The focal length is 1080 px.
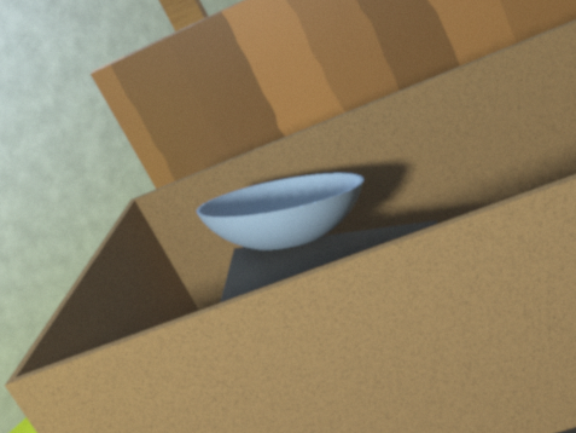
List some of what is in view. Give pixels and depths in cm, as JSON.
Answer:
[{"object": "bowl", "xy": [284, 221], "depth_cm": 107.1}]

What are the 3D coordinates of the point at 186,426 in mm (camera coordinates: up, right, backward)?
(-190, -92, -982)

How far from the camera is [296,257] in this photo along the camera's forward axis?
3.675 feet

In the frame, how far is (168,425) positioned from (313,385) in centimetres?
14.4

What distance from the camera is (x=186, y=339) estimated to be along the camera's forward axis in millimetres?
940

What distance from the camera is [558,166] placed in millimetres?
1230

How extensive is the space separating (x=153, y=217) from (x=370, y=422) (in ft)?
1.624

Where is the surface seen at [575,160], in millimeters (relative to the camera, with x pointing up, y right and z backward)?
(65, 330, -1224)

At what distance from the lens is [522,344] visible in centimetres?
89.0

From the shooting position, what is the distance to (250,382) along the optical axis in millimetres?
950

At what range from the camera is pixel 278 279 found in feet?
3.576

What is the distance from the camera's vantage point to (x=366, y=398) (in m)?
0.938

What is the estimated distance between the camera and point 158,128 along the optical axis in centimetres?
163.7
